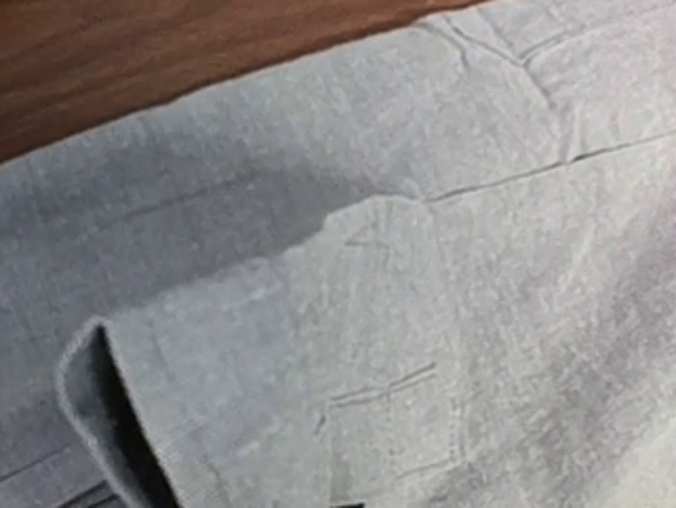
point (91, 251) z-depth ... 0.196 m
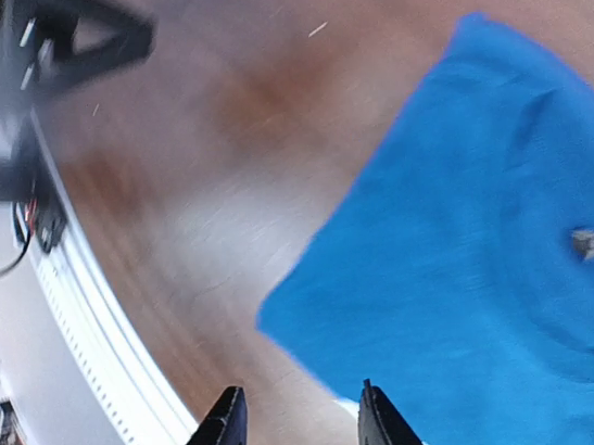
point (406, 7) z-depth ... 0.190 m
